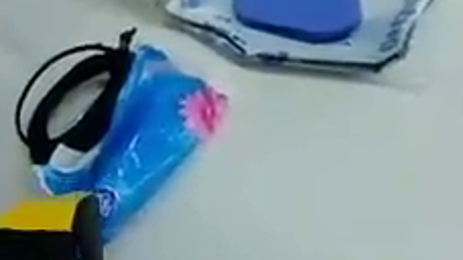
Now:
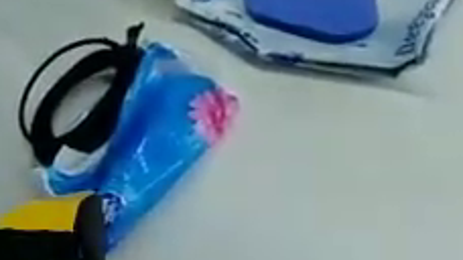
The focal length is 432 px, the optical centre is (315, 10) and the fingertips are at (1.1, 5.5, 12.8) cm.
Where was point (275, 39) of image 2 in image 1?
[262, 40]
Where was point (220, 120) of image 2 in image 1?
[210, 117]
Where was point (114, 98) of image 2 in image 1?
[108, 99]
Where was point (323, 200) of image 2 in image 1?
[312, 191]
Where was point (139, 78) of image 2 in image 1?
[131, 79]
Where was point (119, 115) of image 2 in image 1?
[112, 115]
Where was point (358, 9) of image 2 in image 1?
[342, 9]
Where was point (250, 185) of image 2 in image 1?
[241, 179]
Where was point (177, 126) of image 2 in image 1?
[168, 124]
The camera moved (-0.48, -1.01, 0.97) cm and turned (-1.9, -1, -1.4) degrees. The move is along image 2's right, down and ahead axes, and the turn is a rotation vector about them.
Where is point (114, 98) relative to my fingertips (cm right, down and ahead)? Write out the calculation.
Same point in image 1: (108, 99)
Lens distortion: noticeable, but triangulation still works here
With the camera's turn undone = (108, 99) rotated by (1.9, 1, 1.4) degrees = (117, 79)
Shift in y = 79 - 98 = -19 px
Pixels from centre = 79 - 10 = 69 px
Depth = (focal length × move down - pixels from centre × move ahead) / shift = (432 × (-1.01) - 69 × 0.97) / (-19) = (-436.32 - 66.93) / (-19) = -503.25 / (-19) = 26.5 cm
Right of the camera ≈ -13.6 cm
Down from the camera ≈ 6.0 cm
Offset = (right, down, depth) - fingertips = (-13.6, 6.0, 26.5) - (1.1, 5.5, 12.8) = (-14.7, 0.5, 13.7) cm
Between the fingers? no
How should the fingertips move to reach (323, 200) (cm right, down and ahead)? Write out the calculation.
Same point in image 1: (312, 191)
Lens distortion: noticeable, but triangulation still works here
With the camera's turn undone = (312, 191) rotated by (1.9, 1, 1.4) degrees = (315, 174)
Shift in y = 174 - 200 = -26 px
Pixels from centre = 174 - 10 = 164 px
Depth = (focal length × move down - pixels from centre × move ahead) / shift = (432 × (-1.01) - 164 × 0.97) / (-26) = (-436.32 - 159.08) / (-26) = -595.4 / (-26) = 22.9 cm
Right of the camera ≈ 0.5 cm
Down from the camera ≈ 10.8 cm
Offset = (right, down, depth) - fingertips = (0.5, 10.8, 22.9) - (1.1, 5.5, 12.8) = (-0.6, 5.3, 10.1) cm
Between the fingers? no
